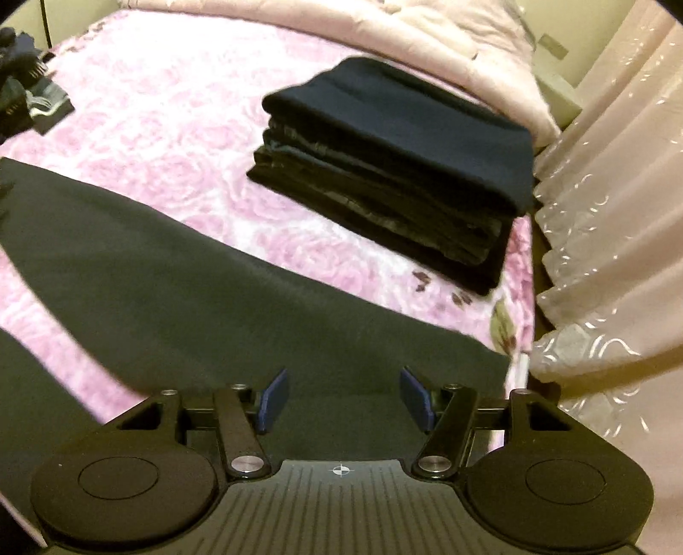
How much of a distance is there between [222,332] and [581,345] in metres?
0.913

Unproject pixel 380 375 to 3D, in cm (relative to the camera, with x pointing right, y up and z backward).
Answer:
(4.4, -7.2, -30.3)

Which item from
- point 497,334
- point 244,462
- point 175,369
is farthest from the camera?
point 497,334

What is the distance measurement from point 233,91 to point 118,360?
463 millimetres

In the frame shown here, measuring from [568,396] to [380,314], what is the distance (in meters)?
0.919

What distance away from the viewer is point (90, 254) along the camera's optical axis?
0.295 metres

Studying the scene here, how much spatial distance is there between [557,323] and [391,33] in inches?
41.05

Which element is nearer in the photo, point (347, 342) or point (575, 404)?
point (347, 342)

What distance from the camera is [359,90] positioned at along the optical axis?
1.031 feet

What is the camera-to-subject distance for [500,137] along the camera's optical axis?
296mm

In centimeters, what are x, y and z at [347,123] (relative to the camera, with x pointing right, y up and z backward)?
(1.2, 17.6, -28.4)

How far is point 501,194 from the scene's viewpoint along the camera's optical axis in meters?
0.256

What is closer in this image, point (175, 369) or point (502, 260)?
point (175, 369)

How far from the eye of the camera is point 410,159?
28.1 centimetres

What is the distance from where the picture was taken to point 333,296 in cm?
32.2

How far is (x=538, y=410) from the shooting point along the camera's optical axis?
76 millimetres

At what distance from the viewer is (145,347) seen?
0.269 metres
